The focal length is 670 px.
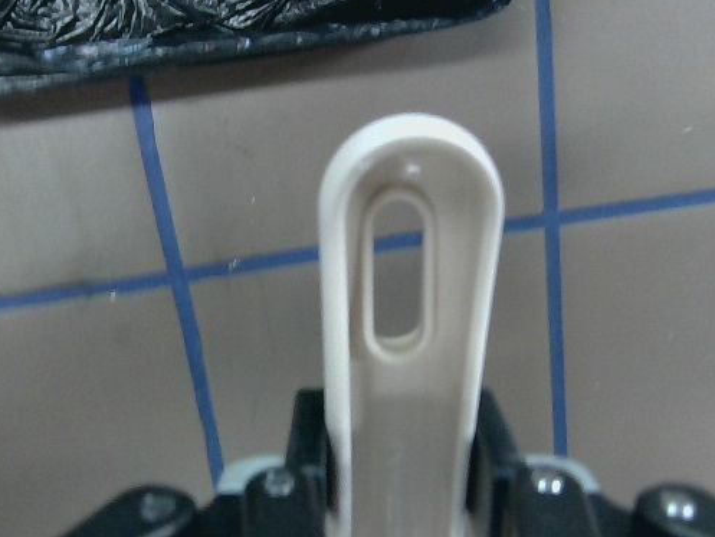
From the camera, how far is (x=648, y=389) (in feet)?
1.475

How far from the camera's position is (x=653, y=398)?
17.77 inches

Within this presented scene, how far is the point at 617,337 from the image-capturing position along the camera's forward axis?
440 mm

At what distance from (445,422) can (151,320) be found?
29.5cm

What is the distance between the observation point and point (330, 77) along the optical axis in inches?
15.63

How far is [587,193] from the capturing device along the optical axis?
42.2cm

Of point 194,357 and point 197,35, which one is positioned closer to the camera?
point 197,35

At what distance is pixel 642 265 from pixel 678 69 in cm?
12.2

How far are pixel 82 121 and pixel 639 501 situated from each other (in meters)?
0.368

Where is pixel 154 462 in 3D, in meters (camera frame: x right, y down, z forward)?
(-0.131, 0.126, 0.424)

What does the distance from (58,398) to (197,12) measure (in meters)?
0.244

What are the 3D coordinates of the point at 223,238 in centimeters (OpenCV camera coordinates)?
(-8.1, -1.8, 40.3)

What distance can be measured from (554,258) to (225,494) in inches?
13.80

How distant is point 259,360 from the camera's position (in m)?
0.416

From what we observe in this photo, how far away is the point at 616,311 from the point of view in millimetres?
437

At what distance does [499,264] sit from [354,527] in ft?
0.934

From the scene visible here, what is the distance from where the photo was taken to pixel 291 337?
1.364ft

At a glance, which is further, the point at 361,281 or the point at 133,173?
the point at 133,173

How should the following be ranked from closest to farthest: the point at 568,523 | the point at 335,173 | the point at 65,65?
the point at 568,523 → the point at 335,173 → the point at 65,65

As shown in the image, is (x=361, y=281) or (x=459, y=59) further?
(x=459, y=59)

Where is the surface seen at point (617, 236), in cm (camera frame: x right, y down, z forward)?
(16.6, -2.0, 42.9)

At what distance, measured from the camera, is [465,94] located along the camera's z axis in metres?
0.406

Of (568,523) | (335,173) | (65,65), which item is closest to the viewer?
(568,523)
